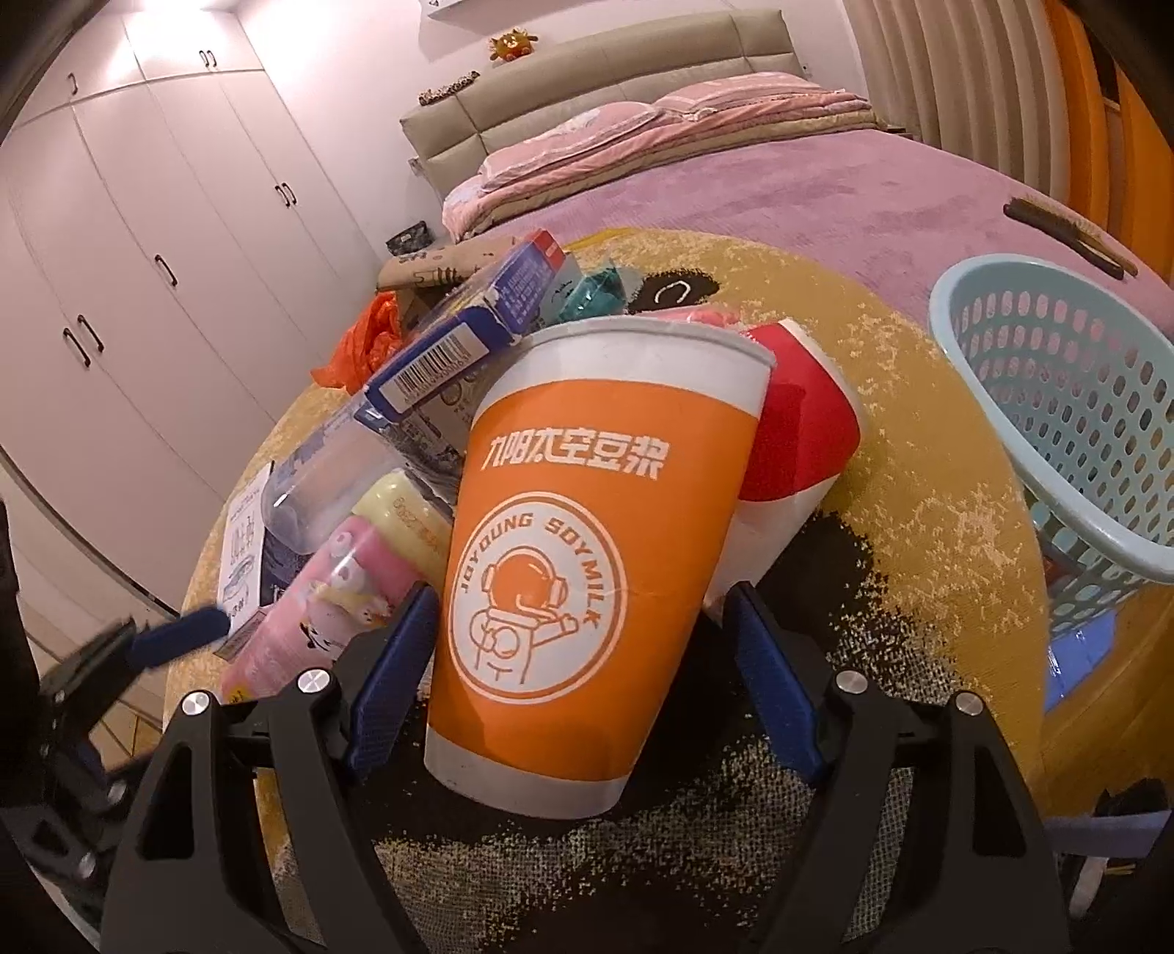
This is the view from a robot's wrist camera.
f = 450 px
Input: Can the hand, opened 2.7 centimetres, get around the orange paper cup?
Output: no
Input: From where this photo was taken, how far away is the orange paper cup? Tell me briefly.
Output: The orange paper cup is at a depth of 9.7 centimetres.
